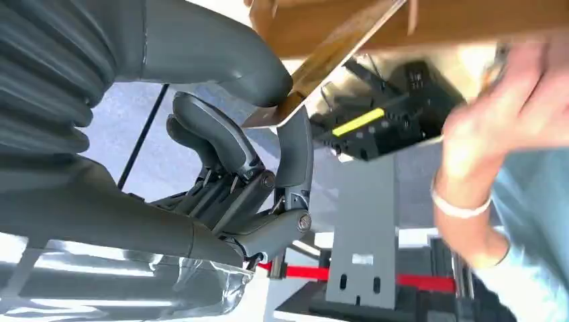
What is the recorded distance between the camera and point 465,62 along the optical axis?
33.5 centimetres

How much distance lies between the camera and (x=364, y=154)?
0.452 meters

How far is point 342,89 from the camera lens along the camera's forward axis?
15.20 inches

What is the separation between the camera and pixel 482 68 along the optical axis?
338 millimetres

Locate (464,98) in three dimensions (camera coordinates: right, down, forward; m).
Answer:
(0.235, -0.084, 0.377)

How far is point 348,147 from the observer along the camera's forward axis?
0.437m

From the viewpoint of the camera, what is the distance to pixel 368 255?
2.845 ft

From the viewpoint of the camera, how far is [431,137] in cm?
39.8

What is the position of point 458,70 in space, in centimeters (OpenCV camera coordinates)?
(20.8, -11.1, 34.5)

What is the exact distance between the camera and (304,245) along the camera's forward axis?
2.978 metres

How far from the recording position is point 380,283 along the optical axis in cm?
81.2
